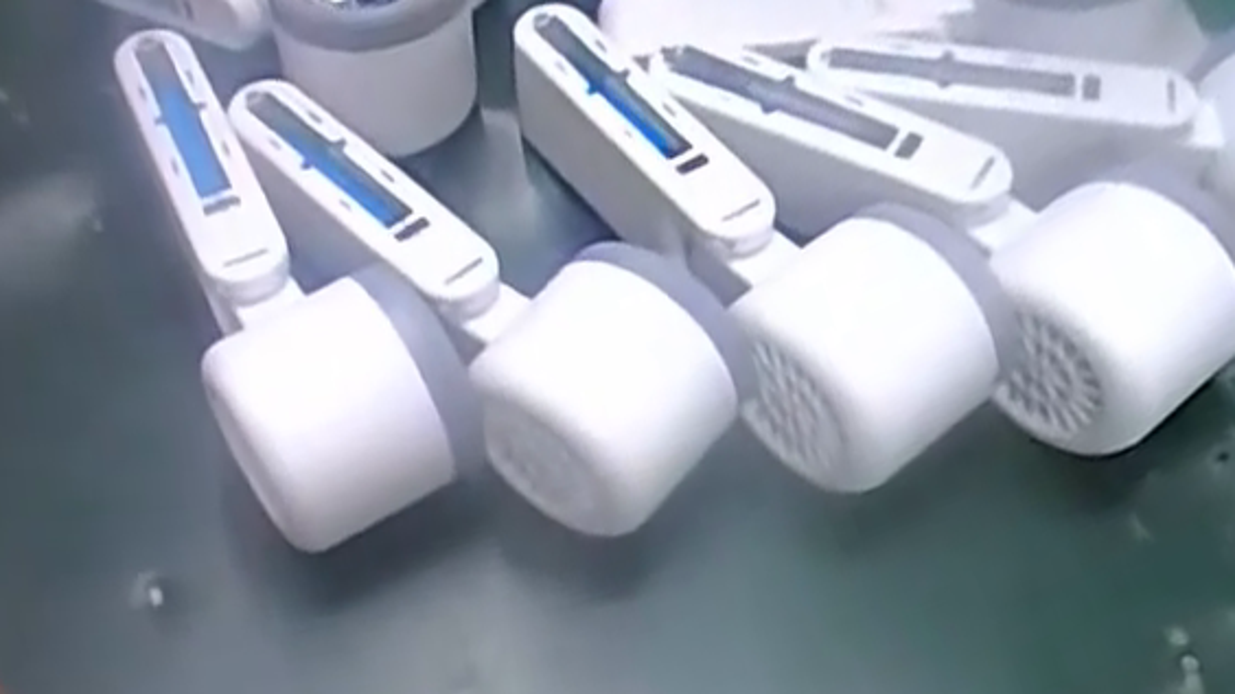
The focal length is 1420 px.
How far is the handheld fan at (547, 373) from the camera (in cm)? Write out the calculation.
Edge pixels: (249, 84), (667, 498)
True size ≈ 16.0 cm
Apparent size = √((667 - 249)² + (498 - 84)²) = 588 px
Distance from the camera = focal length · true size / apparent size = 1420 · 16.0 / 588 = 38.6 cm
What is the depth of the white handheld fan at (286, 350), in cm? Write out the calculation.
Edge pixels: (148, 29), (391, 515)
True size ≈ 15.0 cm
Apparent size = √((391 - 148)² + (515 - 29)²) = 543 px
Distance from the camera = focal length · true size / apparent size = 1420 · 15.0 / 543 = 39.2 cm
